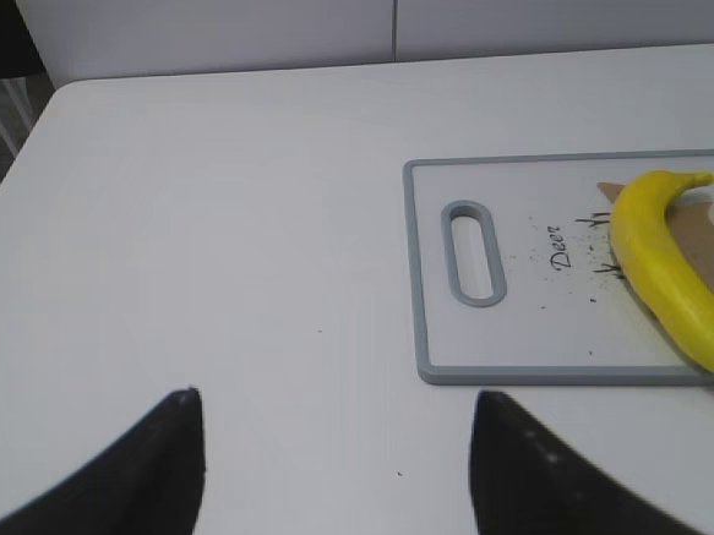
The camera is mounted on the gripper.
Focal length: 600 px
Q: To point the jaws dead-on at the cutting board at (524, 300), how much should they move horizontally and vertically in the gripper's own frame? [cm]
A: 13.8 to the right, 9.4 down
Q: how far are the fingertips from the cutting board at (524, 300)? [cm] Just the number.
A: 33.8
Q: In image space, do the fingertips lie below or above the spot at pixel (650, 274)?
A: below
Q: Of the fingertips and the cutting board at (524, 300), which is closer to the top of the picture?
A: the cutting board at (524, 300)
